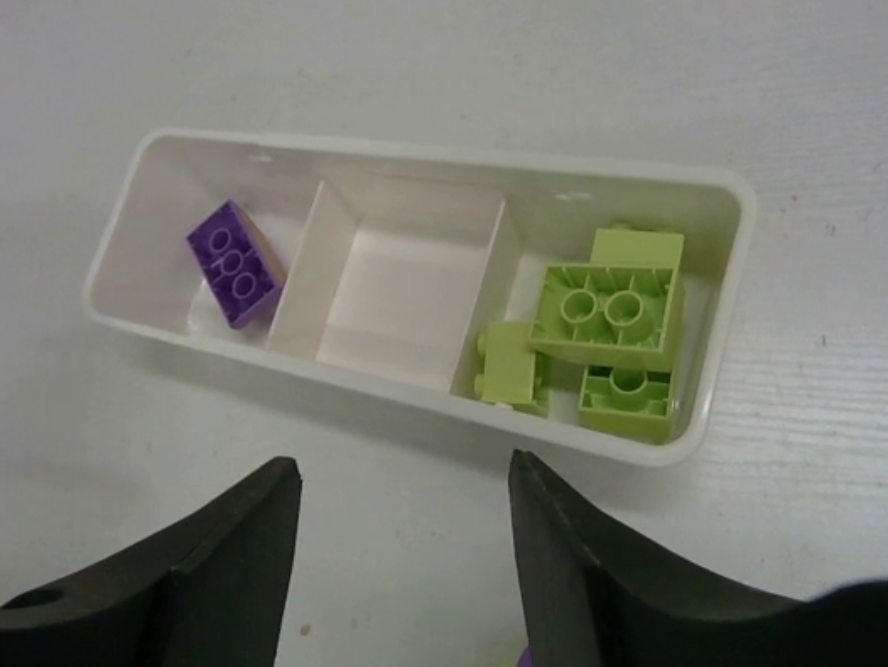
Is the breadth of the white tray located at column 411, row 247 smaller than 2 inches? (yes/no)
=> no
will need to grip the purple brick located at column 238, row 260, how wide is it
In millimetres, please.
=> Around 37 millimetres across.
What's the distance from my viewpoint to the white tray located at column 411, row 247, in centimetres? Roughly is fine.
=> 31 centimetres, roughly.
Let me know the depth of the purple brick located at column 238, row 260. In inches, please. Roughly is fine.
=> I'd estimate 13 inches.
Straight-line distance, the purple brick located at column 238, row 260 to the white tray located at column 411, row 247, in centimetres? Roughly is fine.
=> The distance is about 9 centimetres.
